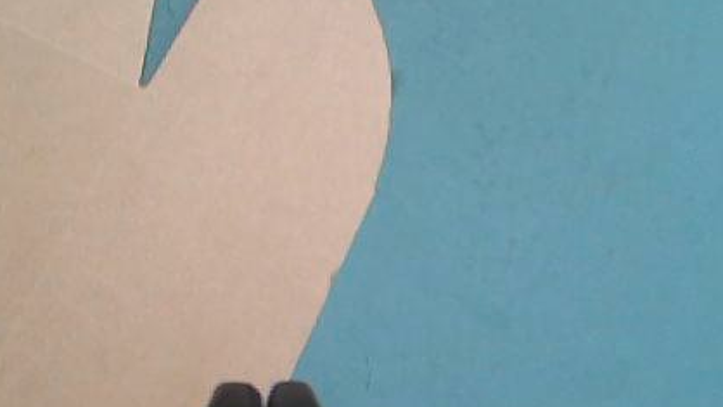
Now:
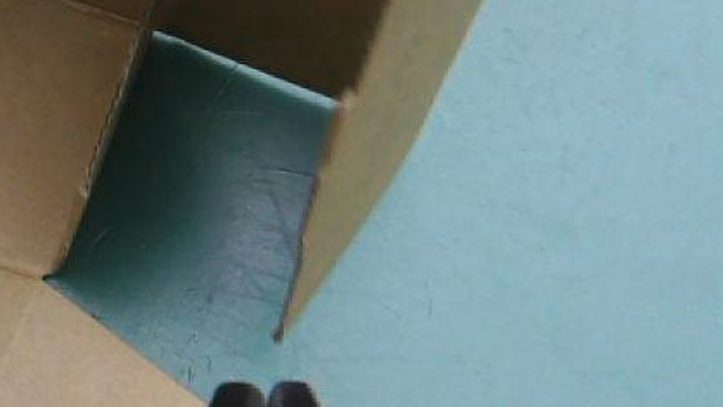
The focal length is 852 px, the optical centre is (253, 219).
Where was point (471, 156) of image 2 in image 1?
[425, 242]
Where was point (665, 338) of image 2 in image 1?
out of view
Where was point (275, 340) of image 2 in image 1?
hidden
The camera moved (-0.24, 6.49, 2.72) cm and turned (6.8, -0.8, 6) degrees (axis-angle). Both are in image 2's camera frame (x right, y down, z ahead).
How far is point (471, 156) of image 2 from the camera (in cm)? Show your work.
In image 1: (425, 242)
Lens distortion: small
With the camera's turn undone = (425, 242) rotated by (-6.8, 0.8, -6) degrees = (446, 325)
Disparity in y = 325 - 156 = 169 px
Pixels from centre = 325 - 219 = 106 px
Depth = (focal length × move down - pixels from centre × move ahead) / disparity = (852 × 6.49 - 106 × 2.72) / 169 = (5529.48 - 288.32) / 169 = 5241.16 / 169 = 31.0 cm
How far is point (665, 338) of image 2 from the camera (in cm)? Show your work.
In image 1: out of view, so can't triangulate
Depth by eye ≈ 29.5 cm
